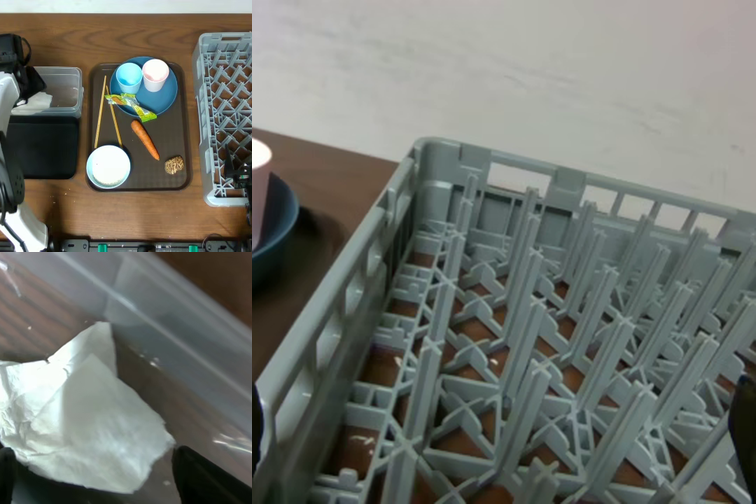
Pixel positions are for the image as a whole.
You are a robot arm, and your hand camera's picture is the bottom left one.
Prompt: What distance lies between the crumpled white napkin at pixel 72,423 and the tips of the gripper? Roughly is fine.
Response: about 5 cm

